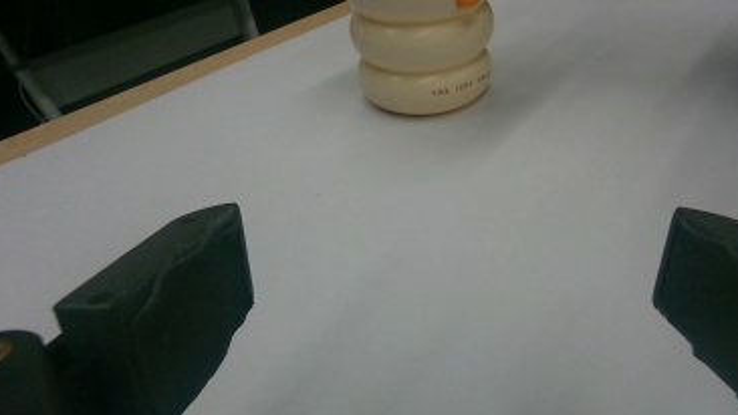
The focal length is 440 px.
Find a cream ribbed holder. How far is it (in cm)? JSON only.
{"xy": [420, 37], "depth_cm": 28.0}
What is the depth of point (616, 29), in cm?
42.7
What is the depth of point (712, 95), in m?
0.32
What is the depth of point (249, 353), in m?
0.19
